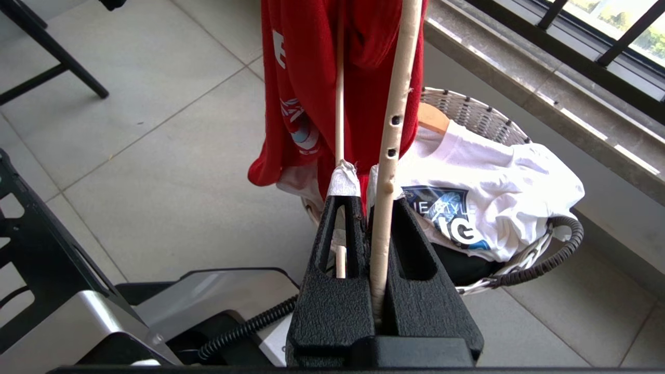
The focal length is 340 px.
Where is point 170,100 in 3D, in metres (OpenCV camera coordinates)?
(-0.477, -0.253, 0.973)

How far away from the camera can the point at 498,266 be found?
475 mm

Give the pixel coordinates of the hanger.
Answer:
(395, 104)

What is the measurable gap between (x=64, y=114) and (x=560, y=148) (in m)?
1.269

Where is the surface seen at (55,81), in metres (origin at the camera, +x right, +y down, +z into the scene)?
(-0.830, -0.315, 0.989)

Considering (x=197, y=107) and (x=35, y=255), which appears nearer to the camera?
(x=35, y=255)

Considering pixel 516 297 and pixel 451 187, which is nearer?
pixel 451 187

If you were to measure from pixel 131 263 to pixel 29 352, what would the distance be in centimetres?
54.8

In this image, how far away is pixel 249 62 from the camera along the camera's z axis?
103.8 cm

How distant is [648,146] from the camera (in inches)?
24.64

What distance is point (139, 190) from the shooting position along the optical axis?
2.822 feet

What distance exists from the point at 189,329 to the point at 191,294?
2.05 inches

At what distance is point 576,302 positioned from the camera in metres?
0.771

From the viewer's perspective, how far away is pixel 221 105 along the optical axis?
97.0 centimetres

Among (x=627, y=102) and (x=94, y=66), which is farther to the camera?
(x=94, y=66)

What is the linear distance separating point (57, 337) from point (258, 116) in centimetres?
74.4

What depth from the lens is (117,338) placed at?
298mm

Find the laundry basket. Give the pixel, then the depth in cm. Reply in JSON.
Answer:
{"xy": [468, 112], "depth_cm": 58.9}

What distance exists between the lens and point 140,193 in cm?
85.8
